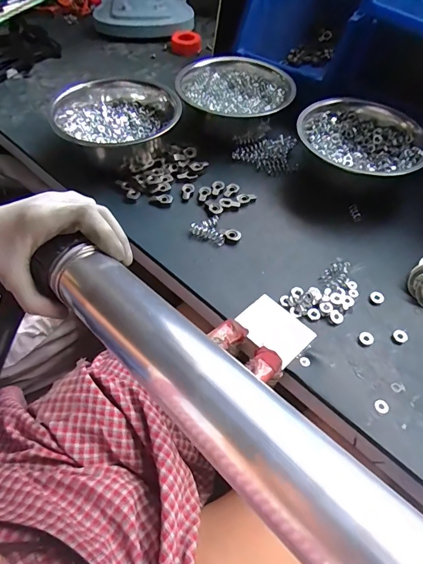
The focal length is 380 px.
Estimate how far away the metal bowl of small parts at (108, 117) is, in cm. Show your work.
Edge pixels: (49, 113), (182, 113)
True size ≈ 20.0 cm
Size in pixels = 182 - 49 = 133 px
Distance = focal length × true size / size in pixels = 380 × 20.0 / 133 = 57.1 cm
